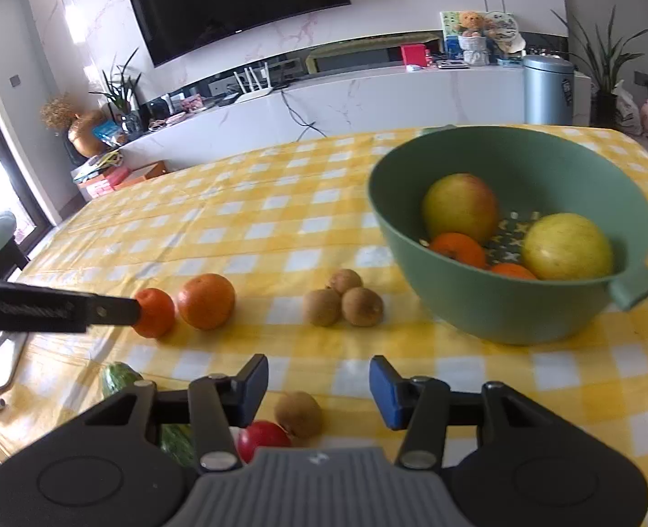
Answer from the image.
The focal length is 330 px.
the spot at pixel x=145, y=16 depth (from camera) (centimeters) = 141
the spot at pixel x=583, y=329 depth (from camera) (centimeters) = 18
the spot at pixel x=286, y=205 depth (from camera) (centimeters) = 39
the spot at pixel x=357, y=53 depth (from camera) (centimeters) = 161
the spot at pixel x=283, y=286 depth (from camera) (centimeters) = 28
